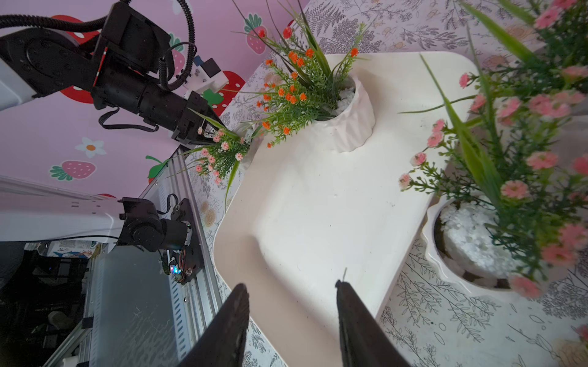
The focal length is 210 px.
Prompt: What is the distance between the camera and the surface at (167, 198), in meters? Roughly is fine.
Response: 0.61m from the camera.

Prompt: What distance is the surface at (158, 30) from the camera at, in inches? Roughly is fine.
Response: It's roughly 10in from the lens.

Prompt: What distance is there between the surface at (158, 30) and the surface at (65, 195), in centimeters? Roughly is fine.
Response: I'd say 27cm.

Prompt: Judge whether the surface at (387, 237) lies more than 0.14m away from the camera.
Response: yep

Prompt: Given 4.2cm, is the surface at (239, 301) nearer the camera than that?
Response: nope

